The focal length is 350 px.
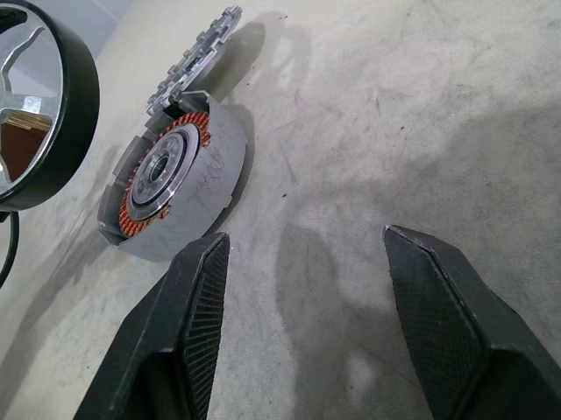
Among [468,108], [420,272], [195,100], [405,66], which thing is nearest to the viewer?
[420,272]

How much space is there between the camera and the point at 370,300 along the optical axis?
0.335 ft

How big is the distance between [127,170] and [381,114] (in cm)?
15.8

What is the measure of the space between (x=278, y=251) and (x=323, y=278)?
0.025 meters

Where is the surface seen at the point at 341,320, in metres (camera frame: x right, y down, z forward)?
(0.020, 0.034, 0.106)

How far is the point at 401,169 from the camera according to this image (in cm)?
11.5

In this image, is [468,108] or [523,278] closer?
[523,278]

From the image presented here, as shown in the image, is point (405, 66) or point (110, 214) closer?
point (405, 66)

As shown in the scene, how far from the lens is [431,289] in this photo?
74mm

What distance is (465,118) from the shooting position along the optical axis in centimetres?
10.9

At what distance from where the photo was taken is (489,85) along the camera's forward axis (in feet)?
0.356

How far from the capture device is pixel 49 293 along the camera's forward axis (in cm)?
26.8

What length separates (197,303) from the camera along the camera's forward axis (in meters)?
0.068

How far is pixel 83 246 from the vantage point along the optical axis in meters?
0.265

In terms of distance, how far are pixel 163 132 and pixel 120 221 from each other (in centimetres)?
6.2

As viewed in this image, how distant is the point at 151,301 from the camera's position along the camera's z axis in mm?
68

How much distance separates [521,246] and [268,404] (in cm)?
8.7

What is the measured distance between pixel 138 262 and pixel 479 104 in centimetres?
18.3

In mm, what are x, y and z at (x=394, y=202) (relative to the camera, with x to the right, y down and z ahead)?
(38, -3, 111)

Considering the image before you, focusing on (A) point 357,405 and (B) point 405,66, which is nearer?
(A) point 357,405

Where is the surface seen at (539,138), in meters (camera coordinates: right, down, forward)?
(0.071, -0.020, 0.093)

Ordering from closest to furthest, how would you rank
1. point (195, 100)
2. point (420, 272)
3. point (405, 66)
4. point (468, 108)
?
1. point (420, 272)
2. point (468, 108)
3. point (405, 66)
4. point (195, 100)

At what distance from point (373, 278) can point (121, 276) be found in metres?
0.159
